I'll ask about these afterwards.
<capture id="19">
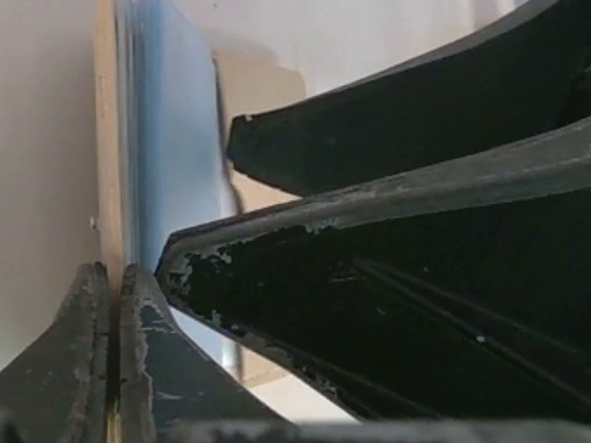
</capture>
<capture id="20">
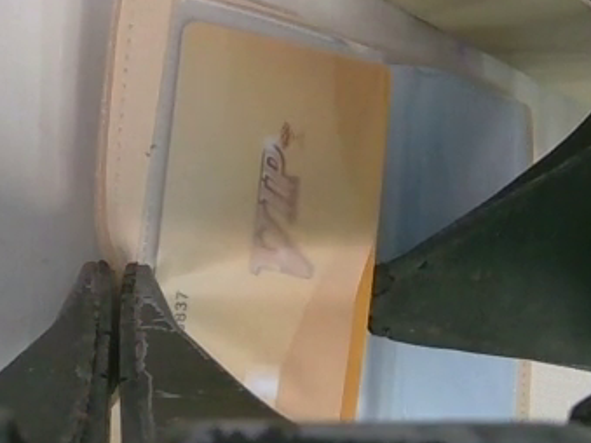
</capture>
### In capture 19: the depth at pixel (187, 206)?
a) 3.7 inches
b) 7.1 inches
b

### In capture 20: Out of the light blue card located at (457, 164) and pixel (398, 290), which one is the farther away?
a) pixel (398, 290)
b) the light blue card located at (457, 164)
b

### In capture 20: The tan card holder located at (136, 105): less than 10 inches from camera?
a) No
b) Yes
b

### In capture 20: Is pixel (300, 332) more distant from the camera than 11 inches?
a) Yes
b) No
b

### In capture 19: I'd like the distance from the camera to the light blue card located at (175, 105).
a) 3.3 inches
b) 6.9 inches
b

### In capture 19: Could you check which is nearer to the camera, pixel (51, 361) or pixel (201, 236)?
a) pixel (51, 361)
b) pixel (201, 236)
a

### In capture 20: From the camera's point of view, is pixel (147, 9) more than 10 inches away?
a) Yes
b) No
b

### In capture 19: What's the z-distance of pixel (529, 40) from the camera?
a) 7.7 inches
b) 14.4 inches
a

